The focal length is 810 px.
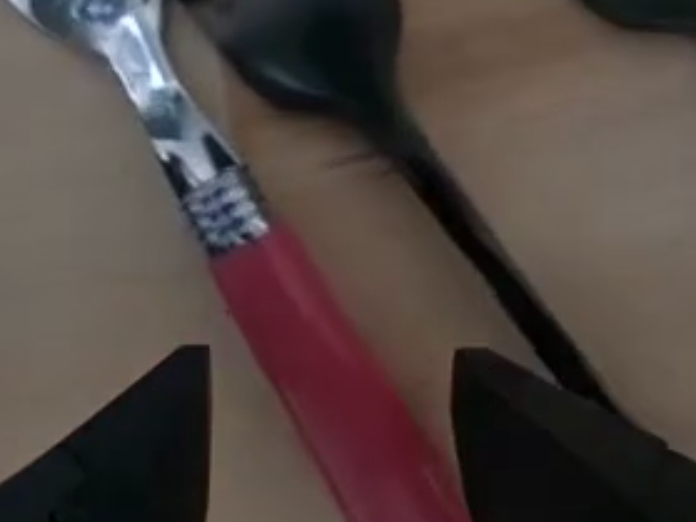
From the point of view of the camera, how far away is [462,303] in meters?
0.121

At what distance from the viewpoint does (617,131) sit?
117 mm

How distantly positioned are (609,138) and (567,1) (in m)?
0.020

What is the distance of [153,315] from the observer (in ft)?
0.398

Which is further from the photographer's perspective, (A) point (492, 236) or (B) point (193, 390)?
(A) point (492, 236)

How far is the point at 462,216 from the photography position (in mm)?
115

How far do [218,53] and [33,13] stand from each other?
27 millimetres

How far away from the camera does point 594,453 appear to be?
0.077m

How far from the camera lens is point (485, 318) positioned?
4.79 inches

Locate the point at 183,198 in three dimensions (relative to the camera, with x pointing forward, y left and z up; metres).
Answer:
(0.113, 0.023, 0.009)

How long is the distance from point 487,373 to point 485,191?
0.103ft

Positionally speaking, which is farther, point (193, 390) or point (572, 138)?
point (572, 138)

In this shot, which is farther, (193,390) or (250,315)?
(250,315)

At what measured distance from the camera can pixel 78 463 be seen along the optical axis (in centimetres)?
6.8

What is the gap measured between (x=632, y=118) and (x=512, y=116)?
17 millimetres

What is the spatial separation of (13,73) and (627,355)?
3.93 inches

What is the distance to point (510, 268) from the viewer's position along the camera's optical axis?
117mm

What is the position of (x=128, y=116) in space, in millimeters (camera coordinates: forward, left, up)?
(116, 32, 21)

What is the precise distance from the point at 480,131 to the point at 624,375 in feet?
0.138

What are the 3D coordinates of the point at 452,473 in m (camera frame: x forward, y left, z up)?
(0.123, -0.015, -0.032)

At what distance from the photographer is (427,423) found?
0.124 metres
